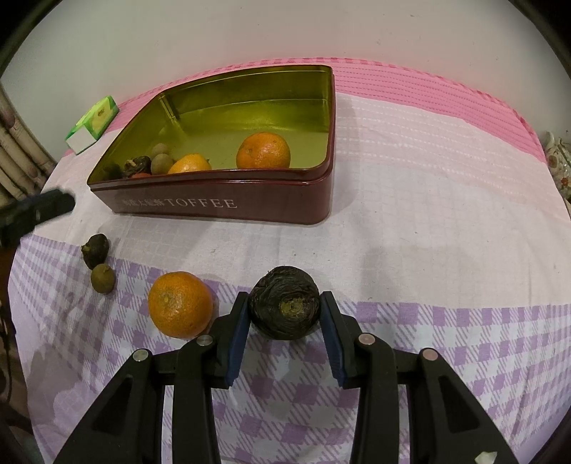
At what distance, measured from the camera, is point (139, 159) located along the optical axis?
18.5 cm

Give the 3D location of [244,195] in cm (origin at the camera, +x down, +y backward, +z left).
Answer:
(-2.9, -13.2, 2.5)

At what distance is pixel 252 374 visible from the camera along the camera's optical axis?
111 mm

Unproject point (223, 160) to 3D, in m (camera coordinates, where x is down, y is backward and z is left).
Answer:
(-0.077, -0.192, 0.058)

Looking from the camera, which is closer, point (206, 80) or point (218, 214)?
point (218, 214)

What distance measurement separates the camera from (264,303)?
10.4 centimetres

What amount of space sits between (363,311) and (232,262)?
3.52 inches

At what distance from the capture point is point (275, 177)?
0.374ft

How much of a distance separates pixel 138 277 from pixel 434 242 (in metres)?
0.23

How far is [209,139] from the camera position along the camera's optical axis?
213mm

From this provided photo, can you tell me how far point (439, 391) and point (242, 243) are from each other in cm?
14.0

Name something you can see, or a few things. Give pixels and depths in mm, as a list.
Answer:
- dark fruit (95,250): 150 mm
- small brown fruit (102,278): 135 mm
- maroon toffee tin (221,203): 144 mm
- loose orange (180,304): 106 mm

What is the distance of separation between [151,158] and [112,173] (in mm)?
53

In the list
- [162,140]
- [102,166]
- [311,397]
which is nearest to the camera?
[311,397]

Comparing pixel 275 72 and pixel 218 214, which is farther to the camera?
pixel 275 72

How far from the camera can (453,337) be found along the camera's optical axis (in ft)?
0.33

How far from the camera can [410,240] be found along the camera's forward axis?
135mm

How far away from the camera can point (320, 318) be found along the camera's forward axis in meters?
0.11
